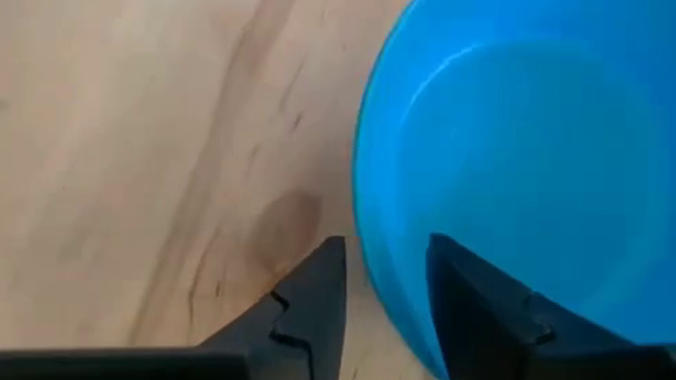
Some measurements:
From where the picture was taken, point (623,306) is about 0.12 metres away.
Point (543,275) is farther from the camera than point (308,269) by 0.04 metres.
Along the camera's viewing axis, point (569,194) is 0.13 metres out.
